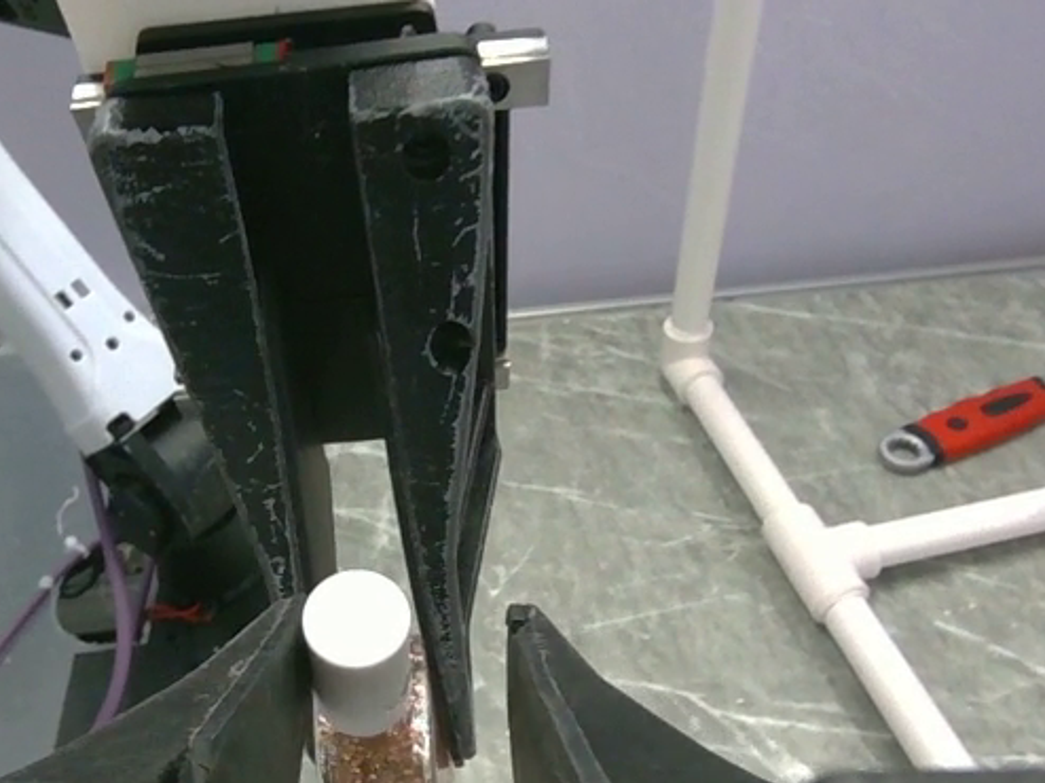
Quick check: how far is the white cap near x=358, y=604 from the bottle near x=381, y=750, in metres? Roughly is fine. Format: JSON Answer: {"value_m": 0.04}
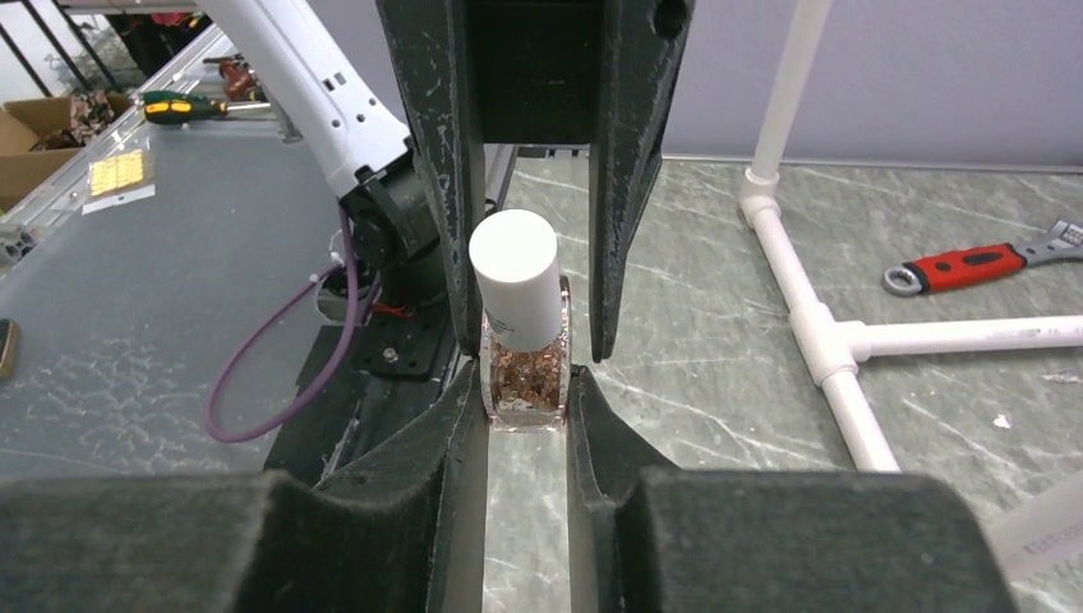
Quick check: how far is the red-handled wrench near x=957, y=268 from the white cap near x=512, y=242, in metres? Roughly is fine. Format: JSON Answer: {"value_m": 0.56}
